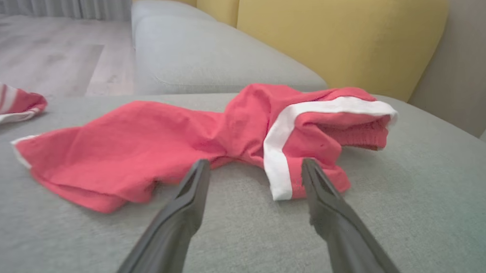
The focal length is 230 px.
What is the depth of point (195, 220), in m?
0.083
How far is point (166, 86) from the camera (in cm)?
54.5
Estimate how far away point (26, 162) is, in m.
0.186
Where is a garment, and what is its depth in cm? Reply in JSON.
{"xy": [100, 161], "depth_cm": 20.2}
